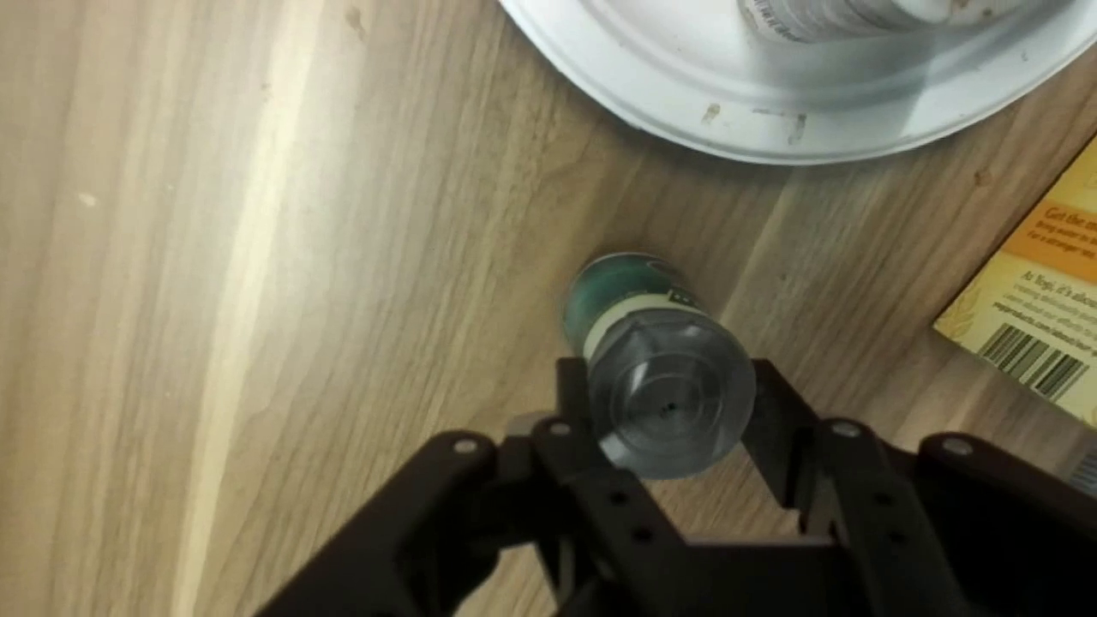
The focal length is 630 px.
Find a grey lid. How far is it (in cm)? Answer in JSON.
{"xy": [672, 369], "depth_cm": 14.9}
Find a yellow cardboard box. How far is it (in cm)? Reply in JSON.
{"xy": [1018, 318], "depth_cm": 19.9}
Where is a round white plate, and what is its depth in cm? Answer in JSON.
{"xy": [759, 101], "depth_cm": 18.1}
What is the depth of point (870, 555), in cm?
8.4
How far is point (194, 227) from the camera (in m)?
0.202
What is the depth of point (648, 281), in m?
0.177
